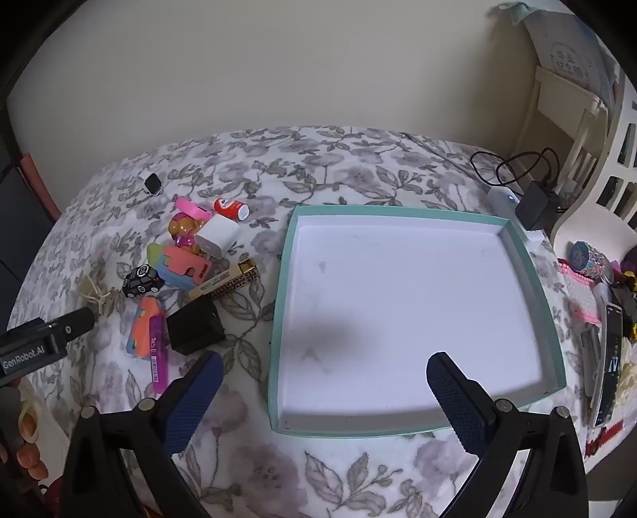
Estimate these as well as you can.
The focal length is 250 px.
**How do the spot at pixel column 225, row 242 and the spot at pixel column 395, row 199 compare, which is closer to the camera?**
The spot at pixel column 225, row 242.

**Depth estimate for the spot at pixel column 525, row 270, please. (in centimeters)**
23.3 cm.

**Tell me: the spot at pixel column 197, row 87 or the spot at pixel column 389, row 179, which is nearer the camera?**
The spot at pixel column 389, row 179.

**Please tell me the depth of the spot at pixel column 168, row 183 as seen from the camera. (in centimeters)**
39.3 cm.

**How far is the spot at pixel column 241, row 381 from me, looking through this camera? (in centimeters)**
20.2 cm.

